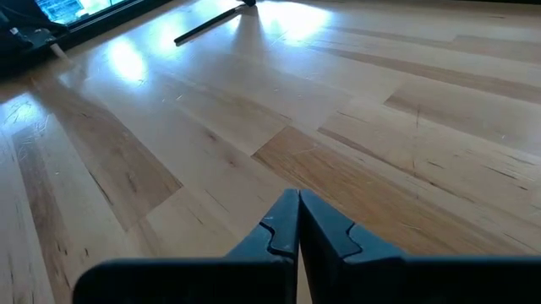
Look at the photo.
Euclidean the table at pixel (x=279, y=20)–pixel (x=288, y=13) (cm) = 2.1
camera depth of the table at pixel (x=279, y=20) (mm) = 347
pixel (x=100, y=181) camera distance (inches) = 8.0
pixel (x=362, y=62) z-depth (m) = 0.239
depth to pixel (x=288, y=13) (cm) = 35.6
